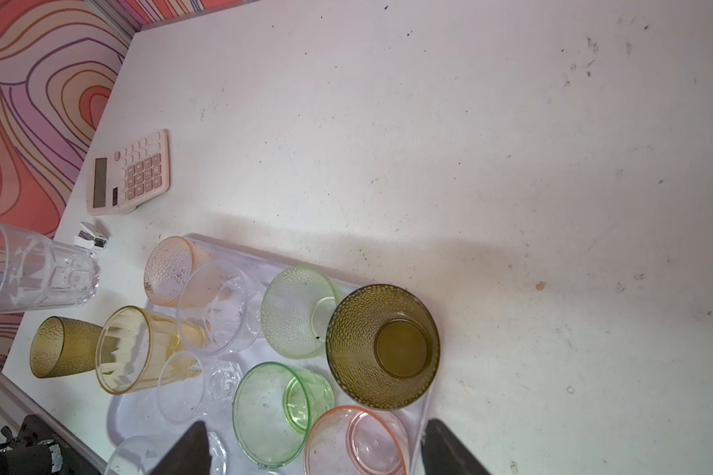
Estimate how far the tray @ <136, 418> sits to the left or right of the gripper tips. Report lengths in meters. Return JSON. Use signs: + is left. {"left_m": 0.228}
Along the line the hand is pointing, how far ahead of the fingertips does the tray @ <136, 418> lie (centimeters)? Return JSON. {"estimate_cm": 22.0}
